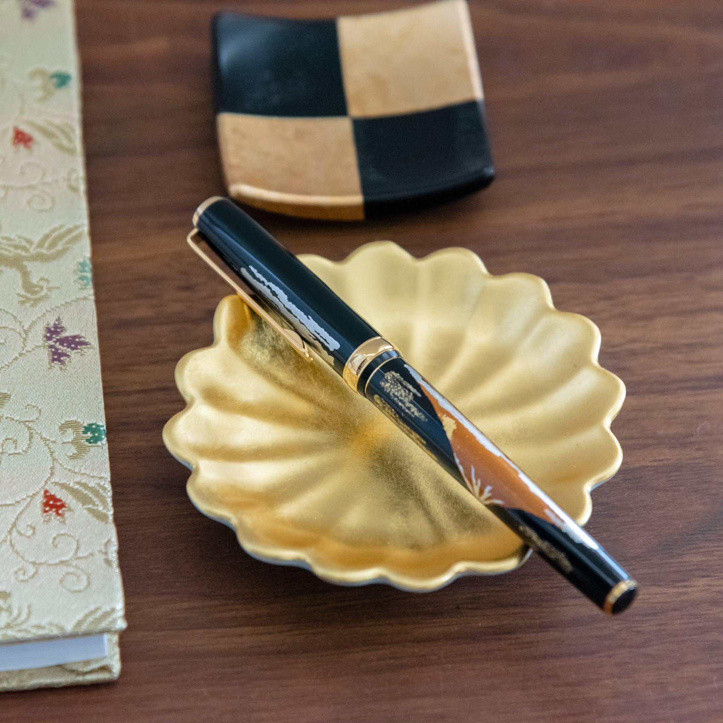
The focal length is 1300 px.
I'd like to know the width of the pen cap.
0.013 m.

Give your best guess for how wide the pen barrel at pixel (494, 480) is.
0.011 m.

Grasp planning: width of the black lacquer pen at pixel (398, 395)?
0.012 m.

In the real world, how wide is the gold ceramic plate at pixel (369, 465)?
0.104 m.

